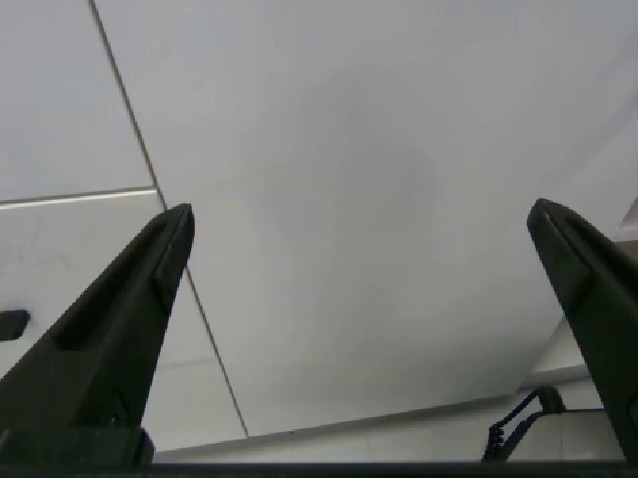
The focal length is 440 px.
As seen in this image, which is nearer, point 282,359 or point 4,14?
point 4,14

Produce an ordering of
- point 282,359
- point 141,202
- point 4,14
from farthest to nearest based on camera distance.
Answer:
point 282,359
point 141,202
point 4,14

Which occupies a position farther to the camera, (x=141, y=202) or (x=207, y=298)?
(x=207, y=298)

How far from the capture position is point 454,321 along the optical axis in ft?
1.528

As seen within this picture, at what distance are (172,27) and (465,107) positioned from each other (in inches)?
7.02

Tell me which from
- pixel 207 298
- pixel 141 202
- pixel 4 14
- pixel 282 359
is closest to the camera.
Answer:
pixel 4 14

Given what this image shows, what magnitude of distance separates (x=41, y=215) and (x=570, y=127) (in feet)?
1.209

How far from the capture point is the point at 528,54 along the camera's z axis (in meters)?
0.266

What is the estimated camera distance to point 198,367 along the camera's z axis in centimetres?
45.7

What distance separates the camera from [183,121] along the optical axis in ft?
0.882

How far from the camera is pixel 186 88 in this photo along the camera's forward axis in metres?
0.255

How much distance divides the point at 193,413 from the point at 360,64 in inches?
17.33

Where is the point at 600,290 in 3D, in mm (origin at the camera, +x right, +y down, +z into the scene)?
(64, 12, 99)

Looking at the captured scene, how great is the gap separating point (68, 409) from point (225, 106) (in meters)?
0.221

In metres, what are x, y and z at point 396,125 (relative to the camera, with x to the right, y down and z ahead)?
(0.050, -0.073, 0.288)

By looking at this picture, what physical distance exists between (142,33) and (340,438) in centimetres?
63.6

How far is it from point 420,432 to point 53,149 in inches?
25.27

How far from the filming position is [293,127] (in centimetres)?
28.0

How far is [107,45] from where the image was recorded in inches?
9.29

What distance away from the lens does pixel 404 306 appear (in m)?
0.430

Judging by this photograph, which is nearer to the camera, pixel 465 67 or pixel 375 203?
pixel 465 67

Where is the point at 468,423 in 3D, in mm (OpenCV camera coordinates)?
(241, 297, 706)

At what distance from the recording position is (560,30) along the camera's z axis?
0.258 metres
